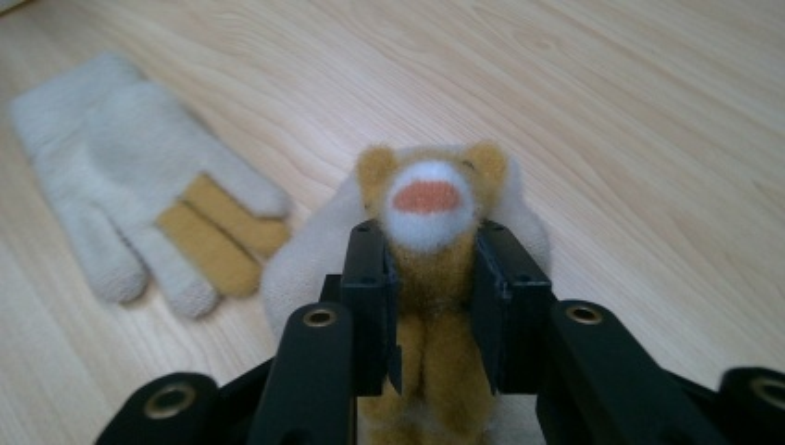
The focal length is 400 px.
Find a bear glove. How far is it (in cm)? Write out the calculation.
Position in the image: (167, 208)
Edge pixels: (66, 228), (227, 149)
Size in pixels = sqrt((227 - 66)^2 + (228 - 149)^2) = 179 px
Physical size ≈ 9.5 cm
Distance from the camera = focal length * physical size / size in pixels = 400 * 9.5 / 179 = 21.2 cm
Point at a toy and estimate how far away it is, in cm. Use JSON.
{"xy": [432, 190], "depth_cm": 8.6}
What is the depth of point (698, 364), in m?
0.195
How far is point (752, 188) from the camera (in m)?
0.237
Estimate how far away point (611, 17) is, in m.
0.299
